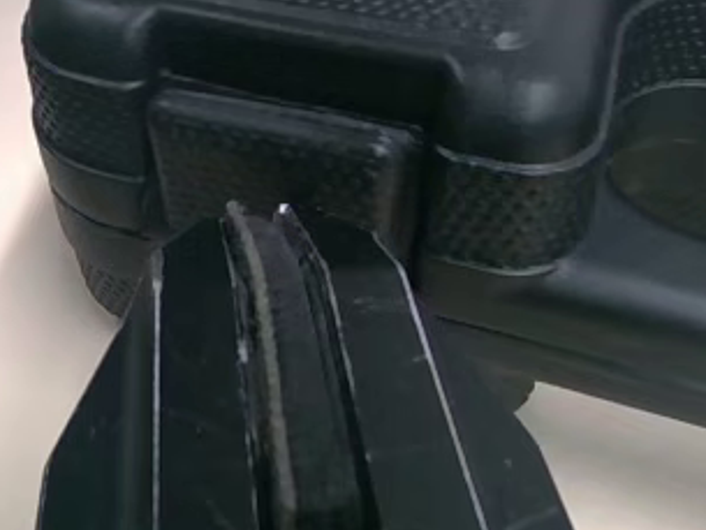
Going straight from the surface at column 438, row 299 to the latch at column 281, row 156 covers 2.5cm.
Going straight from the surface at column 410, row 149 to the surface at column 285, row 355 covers 3.5cm.
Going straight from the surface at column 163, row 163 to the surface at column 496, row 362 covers 4.6cm.
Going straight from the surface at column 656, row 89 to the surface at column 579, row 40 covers 2.8cm.
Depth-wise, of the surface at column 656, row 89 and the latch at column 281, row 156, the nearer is the latch at column 281, row 156.
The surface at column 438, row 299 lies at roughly 10.7cm from the camera.
